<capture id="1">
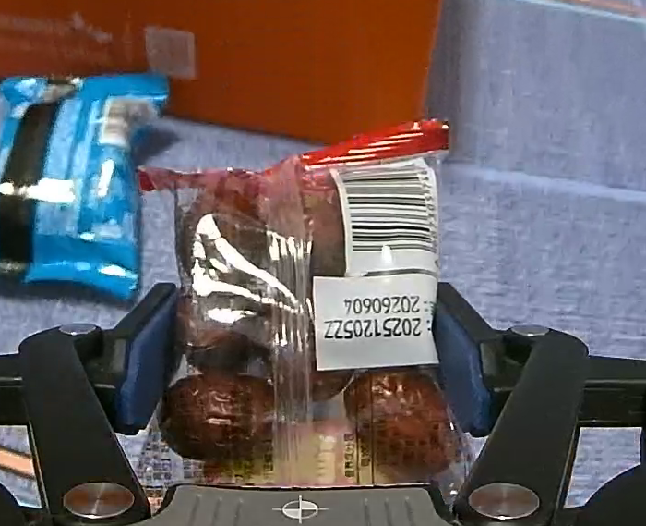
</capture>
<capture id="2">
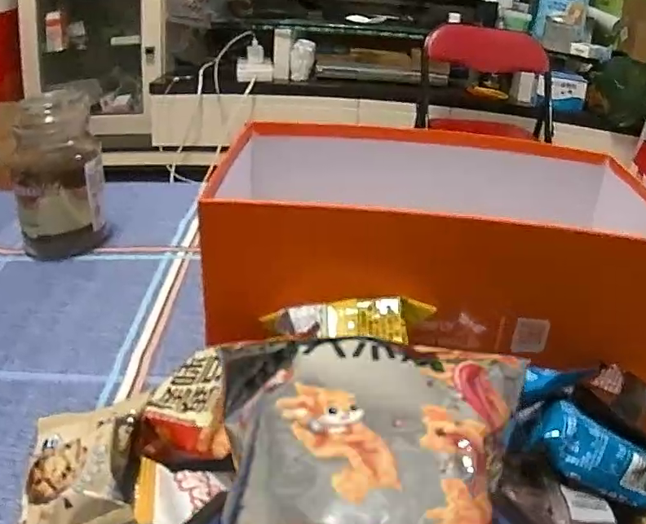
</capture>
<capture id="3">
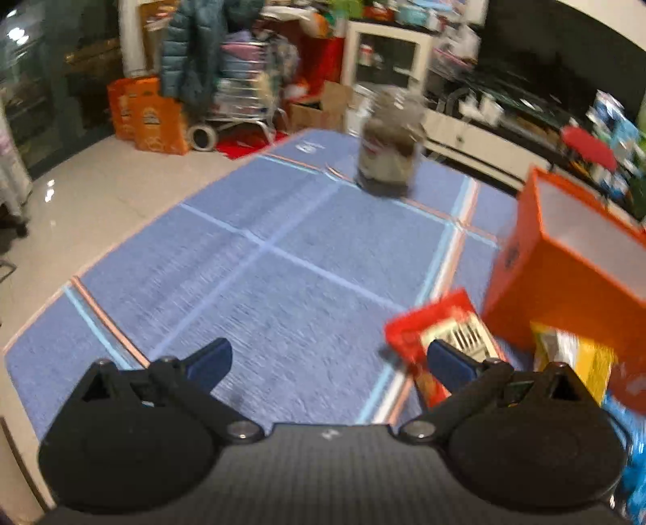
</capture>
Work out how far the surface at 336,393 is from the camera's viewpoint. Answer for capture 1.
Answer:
Estimated at 4.9 in.
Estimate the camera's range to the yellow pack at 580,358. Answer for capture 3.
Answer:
The depth is 6.0 in.
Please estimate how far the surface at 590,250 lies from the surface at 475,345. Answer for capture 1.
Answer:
Approximately 6.7 in.
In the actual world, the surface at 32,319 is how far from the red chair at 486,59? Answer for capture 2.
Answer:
Roughly 48.9 in in a straight line.
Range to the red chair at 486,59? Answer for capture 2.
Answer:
The depth is 53.5 in.
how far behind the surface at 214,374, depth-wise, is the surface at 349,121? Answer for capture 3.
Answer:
Looks like 51.8 in.
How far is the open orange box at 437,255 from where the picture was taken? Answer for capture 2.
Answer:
I'd estimate 12.2 in.
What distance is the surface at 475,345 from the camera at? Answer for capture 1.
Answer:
Roughly 4.1 in.
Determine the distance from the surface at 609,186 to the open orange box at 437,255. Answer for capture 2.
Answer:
Best guess: 8.5 in.
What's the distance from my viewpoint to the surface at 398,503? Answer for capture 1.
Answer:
That's 2.5 in.
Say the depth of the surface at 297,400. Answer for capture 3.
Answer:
About 7.2 in.
